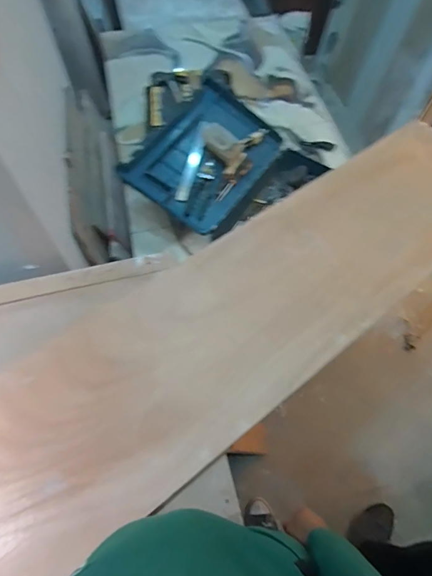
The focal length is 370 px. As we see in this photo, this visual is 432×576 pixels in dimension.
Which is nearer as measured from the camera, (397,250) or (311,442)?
(397,250)

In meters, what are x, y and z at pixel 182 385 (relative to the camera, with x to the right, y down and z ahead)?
(-0.067, 0.200, 0.743)

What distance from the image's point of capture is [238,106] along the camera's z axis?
127.1cm

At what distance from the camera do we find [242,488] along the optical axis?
4.203 ft

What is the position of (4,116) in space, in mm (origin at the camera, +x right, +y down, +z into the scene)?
(-396, -319, 747)

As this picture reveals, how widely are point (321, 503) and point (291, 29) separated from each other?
101.02 inches

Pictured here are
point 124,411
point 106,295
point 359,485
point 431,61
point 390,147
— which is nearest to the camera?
point 124,411

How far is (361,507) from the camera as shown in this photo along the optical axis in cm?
122.9

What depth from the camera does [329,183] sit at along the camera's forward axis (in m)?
0.993

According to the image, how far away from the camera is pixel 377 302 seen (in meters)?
0.817

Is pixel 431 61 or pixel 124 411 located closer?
pixel 124 411

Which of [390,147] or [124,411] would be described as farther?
[390,147]

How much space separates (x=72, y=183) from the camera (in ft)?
3.675

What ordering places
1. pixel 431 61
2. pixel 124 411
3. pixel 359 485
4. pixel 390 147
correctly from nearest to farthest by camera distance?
pixel 124 411
pixel 390 147
pixel 359 485
pixel 431 61

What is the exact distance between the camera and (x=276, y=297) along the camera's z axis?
842mm

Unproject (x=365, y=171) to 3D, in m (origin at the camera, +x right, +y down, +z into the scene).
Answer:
(0.411, -0.316, 1.029)

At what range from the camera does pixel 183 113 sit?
122.5 centimetres

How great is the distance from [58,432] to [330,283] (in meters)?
0.651

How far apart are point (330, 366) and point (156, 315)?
92.5 centimetres

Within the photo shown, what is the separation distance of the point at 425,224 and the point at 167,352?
2.329 feet

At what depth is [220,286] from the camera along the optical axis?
2.798 ft

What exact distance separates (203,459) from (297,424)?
844mm

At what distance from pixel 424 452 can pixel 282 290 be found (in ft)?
3.125
